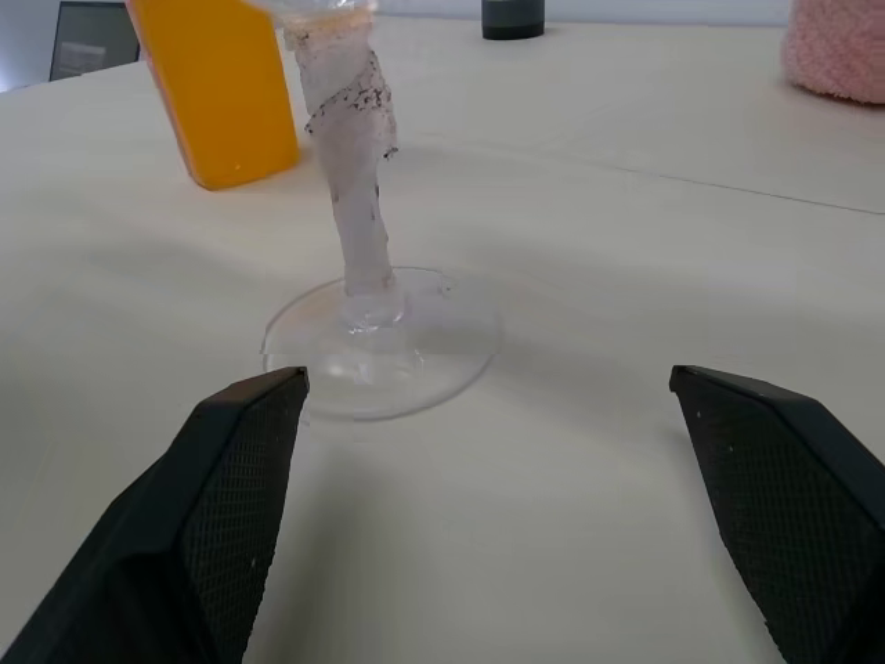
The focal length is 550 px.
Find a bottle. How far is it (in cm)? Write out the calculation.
Pixel: (527, 21)
Endpoints: (483, 20), (544, 20)
Span in pixels = 544 − 483 = 61 px
Real span ≈ 5.9 cm
Distance = focal length × real span / span in pixels = 550 × 5.9 / 61 = 53.2 cm
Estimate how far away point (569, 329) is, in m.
0.159
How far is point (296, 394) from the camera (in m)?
0.096
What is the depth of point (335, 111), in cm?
11.0
